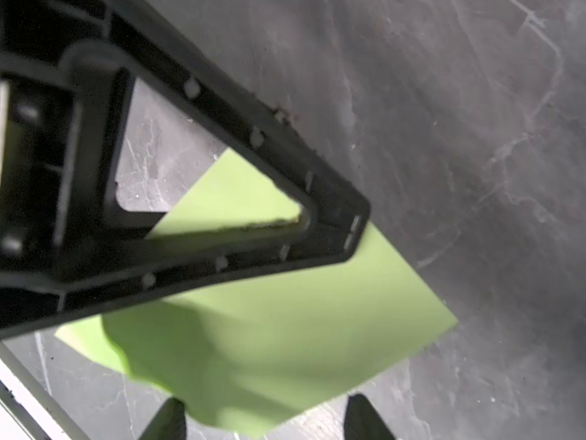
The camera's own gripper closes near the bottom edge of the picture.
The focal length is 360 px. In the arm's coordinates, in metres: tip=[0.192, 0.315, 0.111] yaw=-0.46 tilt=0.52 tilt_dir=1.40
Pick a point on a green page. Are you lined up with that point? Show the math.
Green page: at (256, 349)
Spot straight below the gripper: (259, 404)
Error right in the picture ≈ 0.001 m
Error up in the picture ≈ 0.018 m
Picture right, in the arm's axes = (cos(yaw), sin(yaw)) = (cos(-0.46), sin(-0.46)) = (0.896, -0.444)
Picture up, in the arm's axes = (-sin(yaw), cos(yaw)) = (0.444, 0.896)
Move = error right × picture right + error up × picture up = 0.001 × (0.896, -0.444) + 0.018 × (0.444, 0.896) = (0.009, 0.016) m
New position = tip + move = (0.192, 0.315) + (0.009, 0.016) = (0.201, 0.331) m
Length of the move = √(0.009² + 0.016²) = 0.018 m
Lined up (within 0.02 m)? 0.018 < 0.02, so yes
